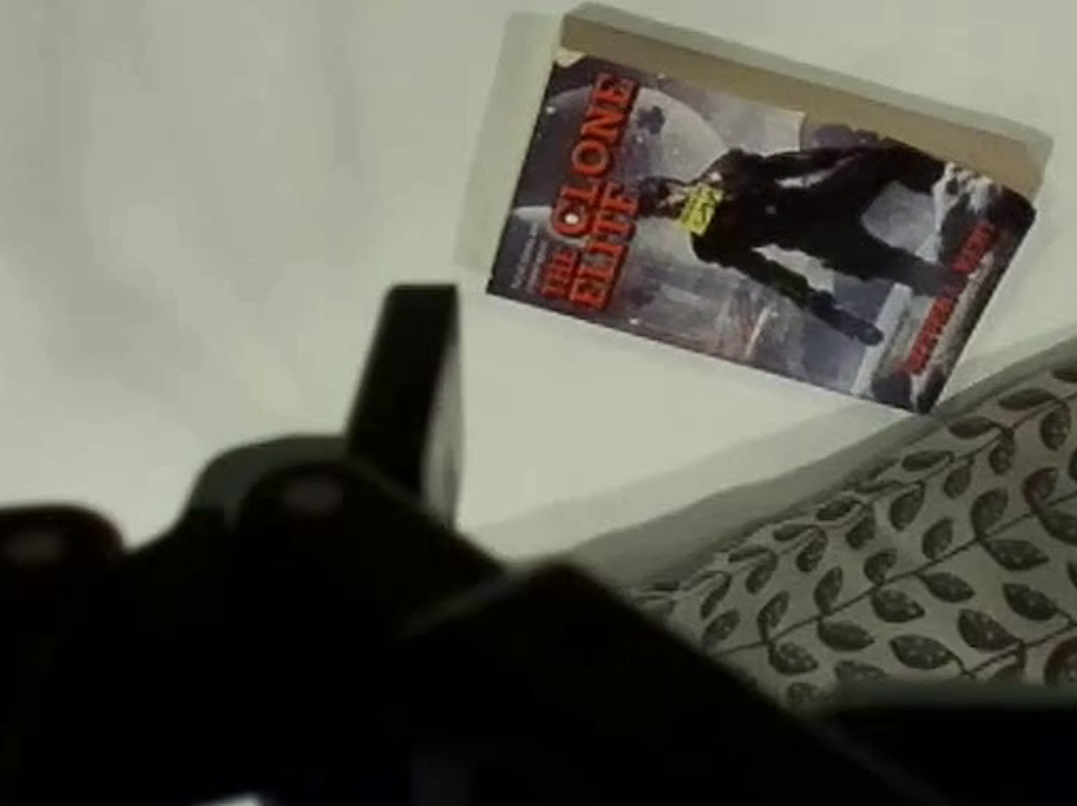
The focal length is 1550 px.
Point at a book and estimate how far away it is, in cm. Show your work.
Position in the image: (764, 212)
Edge pixels: (525, 145), (999, 281)
Apparent size = sqrt((999 - 525)^2 + (281 - 145)^2) = 493 px
Real size ≈ 16.5 cm
Depth = focal length * real size / apparent size = 1550 * 16.5 / 493 = 51.9 cm
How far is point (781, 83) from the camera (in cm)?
52.9
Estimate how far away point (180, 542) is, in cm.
11.8
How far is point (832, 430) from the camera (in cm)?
59.6
